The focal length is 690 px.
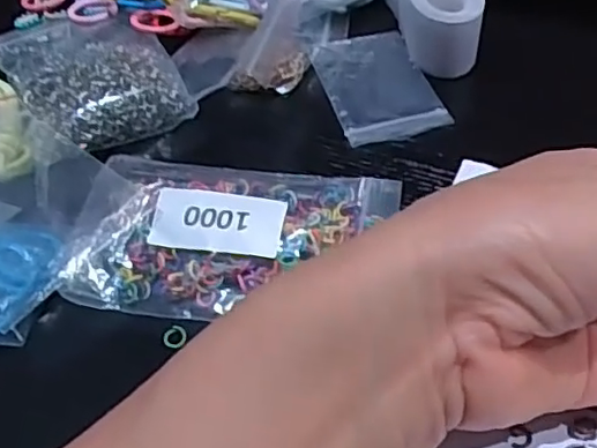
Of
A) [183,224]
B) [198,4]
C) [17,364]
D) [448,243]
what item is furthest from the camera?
[198,4]

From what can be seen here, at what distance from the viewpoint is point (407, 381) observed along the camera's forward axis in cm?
15.7

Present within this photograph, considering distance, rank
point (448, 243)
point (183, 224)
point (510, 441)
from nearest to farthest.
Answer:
point (448, 243) < point (510, 441) < point (183, 224)

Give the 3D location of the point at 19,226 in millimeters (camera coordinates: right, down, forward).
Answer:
(-106, 2, 273)

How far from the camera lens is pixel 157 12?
37.4 cm

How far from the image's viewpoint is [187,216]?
0.27 metres

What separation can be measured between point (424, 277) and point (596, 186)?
47 millimetres

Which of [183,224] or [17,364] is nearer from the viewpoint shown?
[183,224]

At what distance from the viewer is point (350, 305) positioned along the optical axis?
0.15 meters

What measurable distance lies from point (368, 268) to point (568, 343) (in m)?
0.07

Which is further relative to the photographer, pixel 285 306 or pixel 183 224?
pixel 183 224

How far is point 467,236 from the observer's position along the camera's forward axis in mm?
153

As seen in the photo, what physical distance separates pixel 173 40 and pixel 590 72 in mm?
210

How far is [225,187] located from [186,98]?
5.9 centimetres

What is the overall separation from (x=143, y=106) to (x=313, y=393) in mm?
200

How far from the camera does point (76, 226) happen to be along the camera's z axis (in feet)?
0.88

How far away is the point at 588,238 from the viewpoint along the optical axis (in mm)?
153

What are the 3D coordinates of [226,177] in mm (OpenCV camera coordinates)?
(-30, -19, 295)

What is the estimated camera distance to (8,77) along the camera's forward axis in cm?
33.6

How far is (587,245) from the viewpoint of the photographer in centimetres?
15.2

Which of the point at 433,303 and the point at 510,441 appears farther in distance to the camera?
the point at 510,441

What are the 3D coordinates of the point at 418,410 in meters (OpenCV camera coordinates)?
(0.028, 0.044, 0.160)

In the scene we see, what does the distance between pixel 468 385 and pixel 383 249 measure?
0.04 metres
